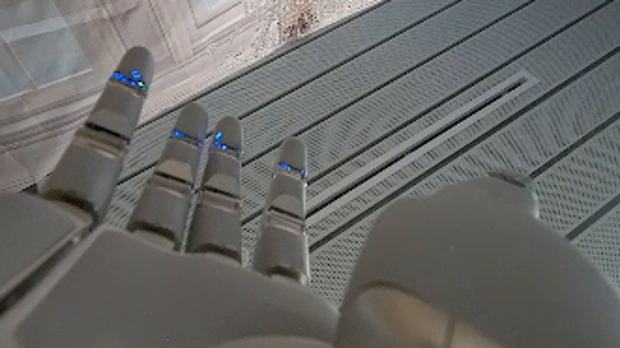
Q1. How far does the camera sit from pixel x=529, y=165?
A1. 1.52 m

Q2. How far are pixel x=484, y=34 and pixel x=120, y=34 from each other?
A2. 1.68 m

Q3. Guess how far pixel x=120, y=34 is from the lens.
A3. 0.57 m

